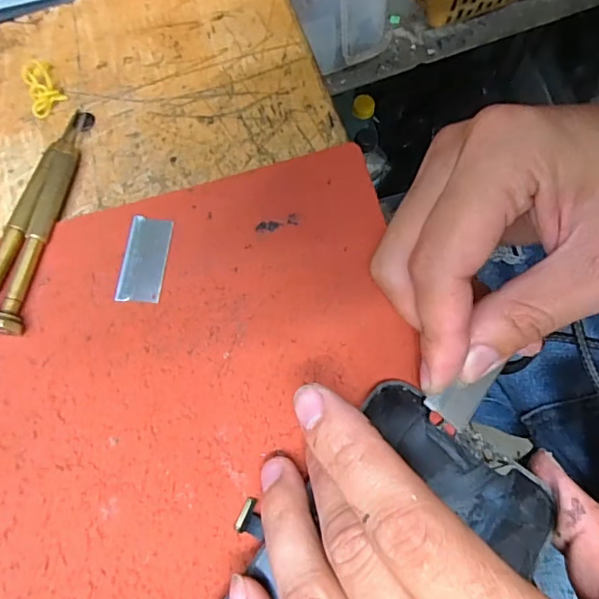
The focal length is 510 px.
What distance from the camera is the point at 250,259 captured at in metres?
0.213

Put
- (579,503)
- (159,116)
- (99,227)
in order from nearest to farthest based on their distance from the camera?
(579,503)
(99,227)
(159,116)

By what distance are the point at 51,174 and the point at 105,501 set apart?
14.4 centimetres

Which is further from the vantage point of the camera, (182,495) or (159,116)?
(159,116)

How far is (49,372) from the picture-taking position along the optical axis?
205 mm

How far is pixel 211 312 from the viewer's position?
0.679 feet

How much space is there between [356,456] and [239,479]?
69mm

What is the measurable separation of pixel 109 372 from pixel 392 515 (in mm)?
128

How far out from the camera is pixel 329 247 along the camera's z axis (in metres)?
0.211

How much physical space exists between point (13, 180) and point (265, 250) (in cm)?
13.2

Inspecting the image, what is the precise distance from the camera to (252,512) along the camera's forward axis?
18.0 centimetres

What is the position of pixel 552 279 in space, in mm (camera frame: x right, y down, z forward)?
(84, -7, 168)

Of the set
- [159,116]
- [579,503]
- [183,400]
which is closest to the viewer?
[579,503]

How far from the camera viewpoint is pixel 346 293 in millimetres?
204

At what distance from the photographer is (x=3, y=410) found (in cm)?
20.1

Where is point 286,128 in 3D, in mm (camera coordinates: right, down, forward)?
(-6, -81, 239)

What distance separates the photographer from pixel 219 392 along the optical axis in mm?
197

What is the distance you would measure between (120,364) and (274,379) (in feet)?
0.206

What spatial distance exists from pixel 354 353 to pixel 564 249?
3.22 inches

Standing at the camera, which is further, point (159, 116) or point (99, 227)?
point (159, 116)

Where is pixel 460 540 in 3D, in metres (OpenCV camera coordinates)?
(0.039, 0.058, 0.122)

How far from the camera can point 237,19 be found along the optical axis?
0.863 feet

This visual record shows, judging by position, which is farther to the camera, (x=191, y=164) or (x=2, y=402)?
(x=191, y=164)
